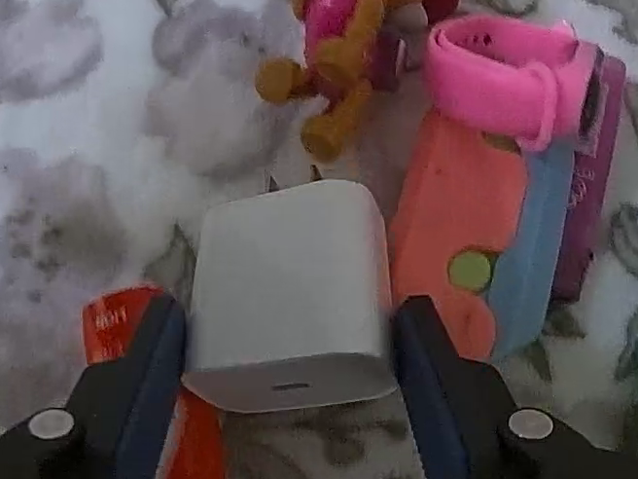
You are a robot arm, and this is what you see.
Question: Estimate the camera's range to the white charger block at column 291, row 292. In inches, please.
Answer: The camera is 4.2 inches from the white charger block at column 291, row 292.

Question: will need to grip the white charger block at column 291, row 292, how wide is it
In inches, please.
Answer: That'd be about 1.5 inches.

